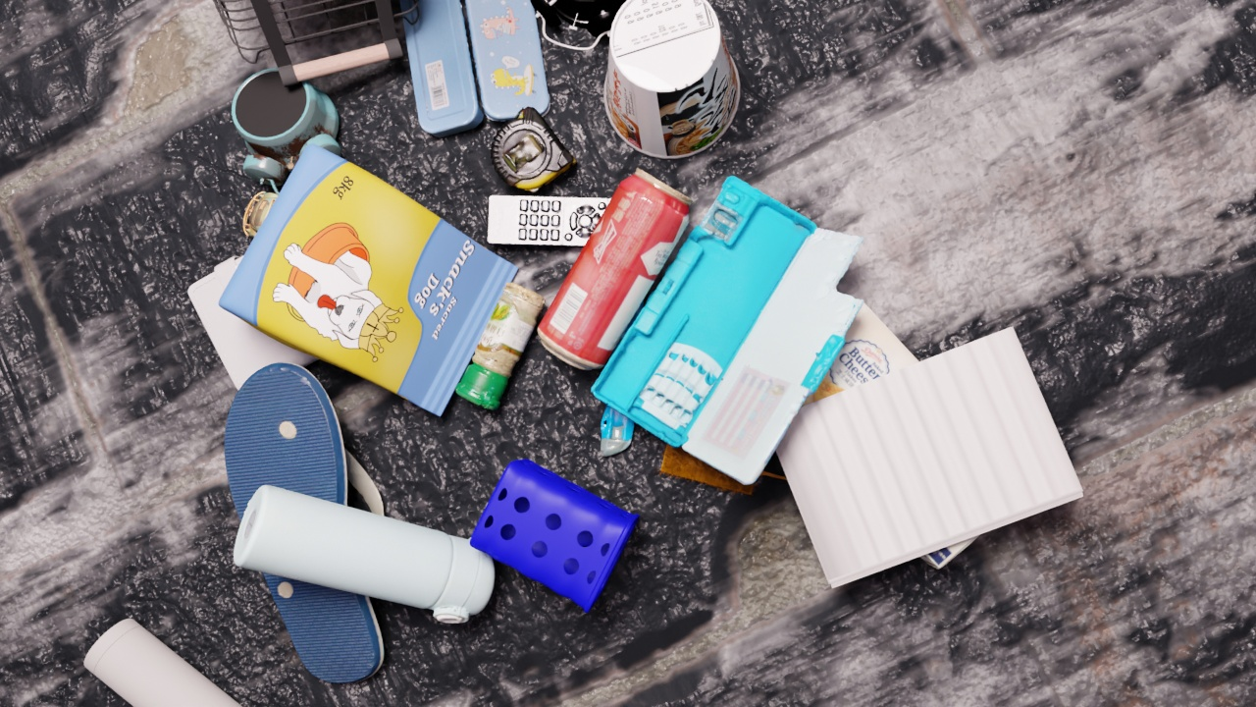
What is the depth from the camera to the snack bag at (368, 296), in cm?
77.7
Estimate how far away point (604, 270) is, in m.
0.73
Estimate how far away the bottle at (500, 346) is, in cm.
79.8
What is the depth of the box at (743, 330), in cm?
75.6
